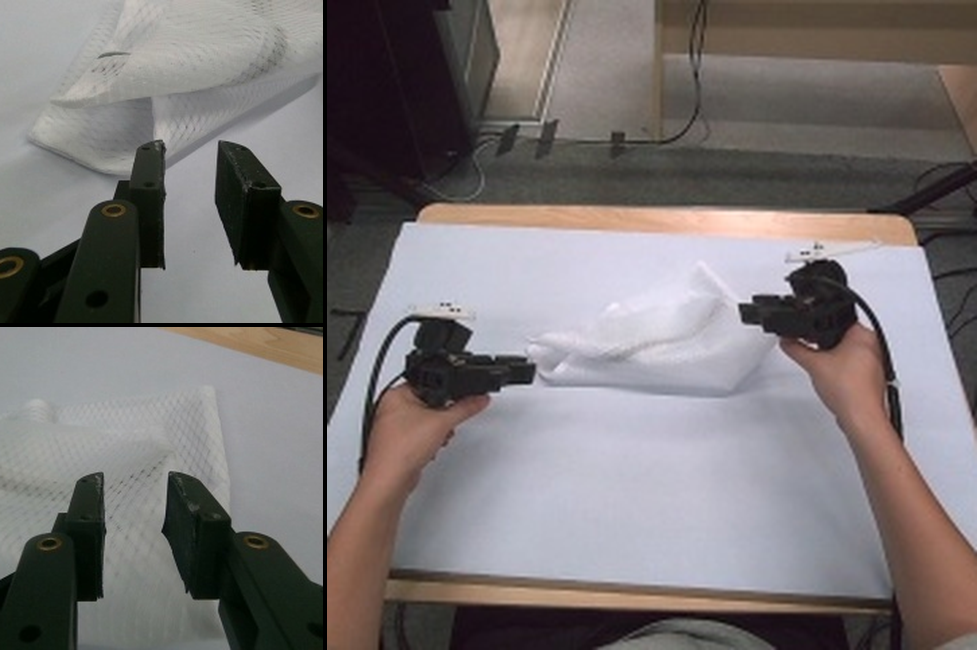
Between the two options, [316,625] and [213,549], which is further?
[213,549]

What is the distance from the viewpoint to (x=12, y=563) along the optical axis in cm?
18.8

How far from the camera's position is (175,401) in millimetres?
266

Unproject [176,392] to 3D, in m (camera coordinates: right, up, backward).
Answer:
(0.013, 0.088, -0.273)

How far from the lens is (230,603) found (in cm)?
7.5

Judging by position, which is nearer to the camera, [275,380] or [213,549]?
[213,549]

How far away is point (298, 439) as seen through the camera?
0.770 ft

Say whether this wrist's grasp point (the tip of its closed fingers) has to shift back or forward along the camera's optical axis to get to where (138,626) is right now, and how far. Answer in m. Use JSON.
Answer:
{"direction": "forward", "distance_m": 0.058}

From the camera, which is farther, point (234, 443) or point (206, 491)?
point (234, 443)

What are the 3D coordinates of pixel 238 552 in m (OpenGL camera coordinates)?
(0.018, -0.015, -0.071)

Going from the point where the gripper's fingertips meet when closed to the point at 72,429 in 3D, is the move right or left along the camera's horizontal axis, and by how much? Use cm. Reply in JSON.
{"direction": "left", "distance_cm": 7.3}

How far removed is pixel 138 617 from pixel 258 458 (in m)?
0.14

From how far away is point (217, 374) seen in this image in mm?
282

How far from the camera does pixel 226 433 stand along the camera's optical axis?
0.803 feet

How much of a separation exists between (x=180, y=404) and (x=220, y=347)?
0.286ft

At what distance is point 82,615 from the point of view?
17.1 centimetres

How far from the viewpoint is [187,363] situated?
0.968ft

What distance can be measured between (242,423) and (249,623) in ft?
0.67

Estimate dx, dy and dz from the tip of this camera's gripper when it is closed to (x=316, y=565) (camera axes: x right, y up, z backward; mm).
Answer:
(98, -39, -73)

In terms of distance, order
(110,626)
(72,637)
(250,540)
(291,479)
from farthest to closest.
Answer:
(291,479), (110,626), (250,540), (72,637)

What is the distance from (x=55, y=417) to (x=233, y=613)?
0.25 metres

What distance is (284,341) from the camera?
31.6cm

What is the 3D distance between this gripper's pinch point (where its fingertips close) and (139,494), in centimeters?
9.5

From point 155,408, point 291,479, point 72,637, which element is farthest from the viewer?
point 155,408

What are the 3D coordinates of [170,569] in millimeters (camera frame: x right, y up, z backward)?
(5, -49, -177)

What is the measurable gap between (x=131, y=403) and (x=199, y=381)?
0.07 meters

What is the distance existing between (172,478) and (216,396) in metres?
0.19
